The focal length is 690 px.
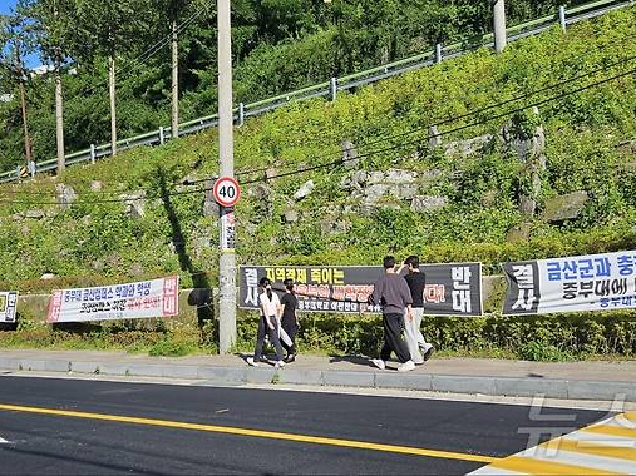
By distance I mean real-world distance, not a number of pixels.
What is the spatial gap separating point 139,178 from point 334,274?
21.5 m

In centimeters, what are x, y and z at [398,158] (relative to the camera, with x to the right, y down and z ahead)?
(265, -263, 2254)

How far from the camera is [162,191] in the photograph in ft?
98.6

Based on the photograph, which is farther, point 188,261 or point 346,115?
point 346,115

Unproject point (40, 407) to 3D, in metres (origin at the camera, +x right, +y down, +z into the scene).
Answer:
(-3.98, 2.45, 10.06)

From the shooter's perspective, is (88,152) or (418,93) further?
(88,152)

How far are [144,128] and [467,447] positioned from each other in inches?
1743

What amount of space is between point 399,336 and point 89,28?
105 feet

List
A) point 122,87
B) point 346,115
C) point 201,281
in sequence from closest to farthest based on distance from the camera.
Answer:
1. point 201,281
2. point 346,115
3. point 122,87

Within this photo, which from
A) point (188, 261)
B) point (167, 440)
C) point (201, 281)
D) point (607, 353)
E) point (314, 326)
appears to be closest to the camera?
point (167, 440)

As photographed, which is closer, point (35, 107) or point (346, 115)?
point (346, 115)

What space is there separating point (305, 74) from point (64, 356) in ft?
94.3

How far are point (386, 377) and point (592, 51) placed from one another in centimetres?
1744

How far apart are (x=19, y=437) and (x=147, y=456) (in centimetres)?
210

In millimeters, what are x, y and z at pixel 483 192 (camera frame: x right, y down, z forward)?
(4603, -1273, 18875)

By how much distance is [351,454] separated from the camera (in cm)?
632

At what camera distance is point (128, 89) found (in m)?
50.8

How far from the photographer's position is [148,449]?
6.95 meters

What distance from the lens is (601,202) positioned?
16072 mm

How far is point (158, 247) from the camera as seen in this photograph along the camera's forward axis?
84.7 ft

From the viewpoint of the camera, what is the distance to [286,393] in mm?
10375

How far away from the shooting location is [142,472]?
604 centimetres

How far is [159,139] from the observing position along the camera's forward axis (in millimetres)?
37800
